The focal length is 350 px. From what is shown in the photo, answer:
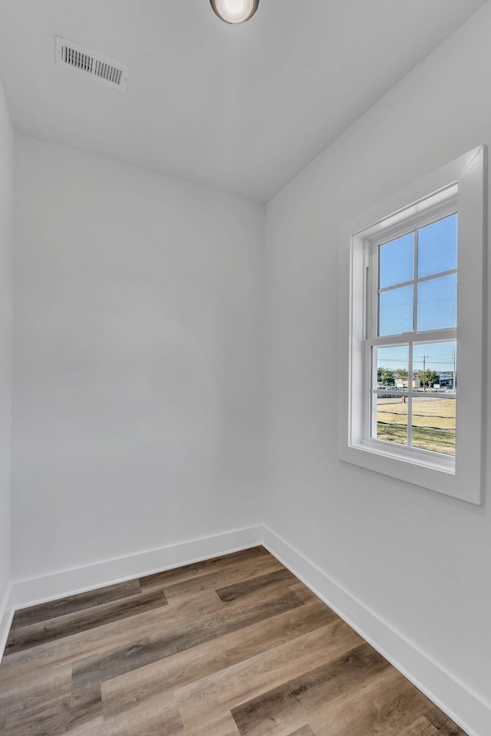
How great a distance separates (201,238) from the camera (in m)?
2.53

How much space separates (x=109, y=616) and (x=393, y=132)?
2.91 m

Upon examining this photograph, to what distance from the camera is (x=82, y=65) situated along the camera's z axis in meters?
1.57

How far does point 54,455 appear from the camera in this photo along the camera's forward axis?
81.8 inches

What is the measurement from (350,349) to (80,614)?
2.11 meters

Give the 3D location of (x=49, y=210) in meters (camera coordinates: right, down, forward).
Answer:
(-1.17, -0.94, 2.07)

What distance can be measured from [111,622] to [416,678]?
150cm

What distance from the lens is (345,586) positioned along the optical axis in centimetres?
192

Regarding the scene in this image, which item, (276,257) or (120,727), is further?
(276,257)

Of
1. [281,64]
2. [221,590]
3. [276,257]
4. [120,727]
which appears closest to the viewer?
[120,727]

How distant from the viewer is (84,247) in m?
2.16

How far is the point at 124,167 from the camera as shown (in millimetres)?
2273

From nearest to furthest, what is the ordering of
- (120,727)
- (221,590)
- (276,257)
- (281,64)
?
(120,727)
(281,64)
(221,590)
(276,257)

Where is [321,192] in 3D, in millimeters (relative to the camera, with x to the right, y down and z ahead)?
(474, -1089, 2160)

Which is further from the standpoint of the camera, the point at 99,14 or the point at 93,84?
the point at 93,84

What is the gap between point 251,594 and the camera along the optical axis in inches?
83.0

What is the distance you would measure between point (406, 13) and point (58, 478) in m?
2.78

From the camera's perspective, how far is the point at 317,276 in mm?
2189

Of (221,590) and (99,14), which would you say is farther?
(221,590)

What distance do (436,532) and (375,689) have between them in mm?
715

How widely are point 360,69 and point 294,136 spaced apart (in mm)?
497

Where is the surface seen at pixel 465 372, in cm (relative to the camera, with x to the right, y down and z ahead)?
(85, 2, 134)

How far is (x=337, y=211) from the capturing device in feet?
6.67
